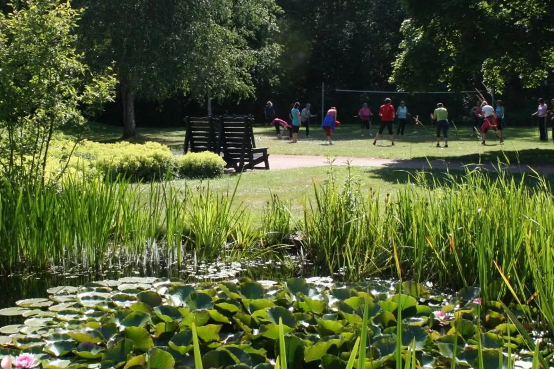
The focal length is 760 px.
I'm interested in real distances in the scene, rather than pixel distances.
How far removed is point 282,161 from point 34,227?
11.9 m

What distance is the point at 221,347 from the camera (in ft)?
10.9

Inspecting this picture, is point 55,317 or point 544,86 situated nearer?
point 55,317

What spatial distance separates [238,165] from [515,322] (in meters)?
13.2

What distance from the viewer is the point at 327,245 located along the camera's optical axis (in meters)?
6.21

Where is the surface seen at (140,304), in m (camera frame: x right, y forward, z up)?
(-0.75, 4.16, -0.66)

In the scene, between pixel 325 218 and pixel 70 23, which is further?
pixel 70 23

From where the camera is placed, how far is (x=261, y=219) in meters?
7.17

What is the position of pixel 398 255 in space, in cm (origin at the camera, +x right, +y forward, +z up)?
(90, 566, -52)

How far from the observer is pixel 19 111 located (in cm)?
709

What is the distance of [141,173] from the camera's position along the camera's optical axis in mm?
13625

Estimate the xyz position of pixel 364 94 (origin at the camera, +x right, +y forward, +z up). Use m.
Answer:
(4.46, 39.09, 4.61)

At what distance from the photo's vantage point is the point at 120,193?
21.0 feet

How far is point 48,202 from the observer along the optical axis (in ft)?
19.4

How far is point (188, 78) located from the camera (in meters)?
26.0

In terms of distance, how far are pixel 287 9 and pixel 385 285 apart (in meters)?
38.8

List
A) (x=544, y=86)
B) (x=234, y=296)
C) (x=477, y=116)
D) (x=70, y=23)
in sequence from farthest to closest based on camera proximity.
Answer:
(x=544, y=86) → (x=477, y=116) → (x=70, y=23) → (x=234, y=296)

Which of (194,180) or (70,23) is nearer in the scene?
(70,23)

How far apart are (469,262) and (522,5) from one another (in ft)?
49.7

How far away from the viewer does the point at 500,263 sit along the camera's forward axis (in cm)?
480

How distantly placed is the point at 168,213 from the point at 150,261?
0.60 m

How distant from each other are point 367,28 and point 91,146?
90.1 feet

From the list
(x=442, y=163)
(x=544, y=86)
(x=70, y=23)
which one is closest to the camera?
(x=70, y=23)
